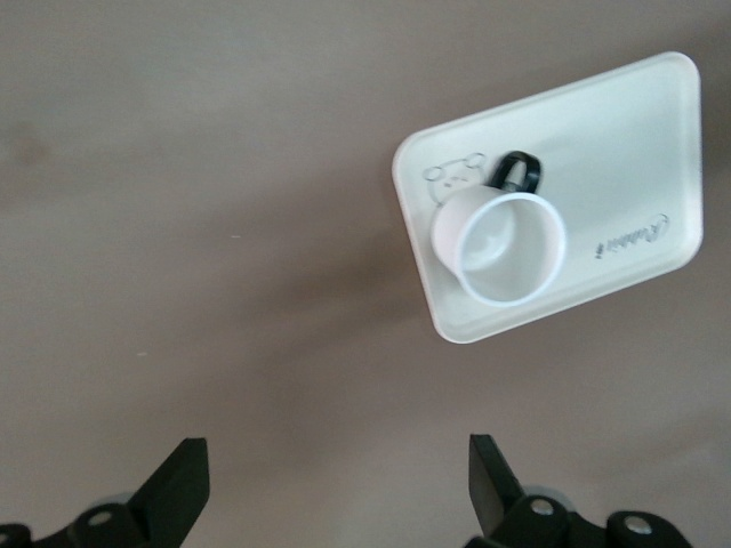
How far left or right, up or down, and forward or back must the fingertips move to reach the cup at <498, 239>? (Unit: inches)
Move the gripper 5.5 inches right, 3.0 inches up and 11.4 inches forward.

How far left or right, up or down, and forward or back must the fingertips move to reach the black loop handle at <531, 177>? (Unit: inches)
Move the gripper 6.3 inches right, 5.3 inches up and 10.0 inches forward.

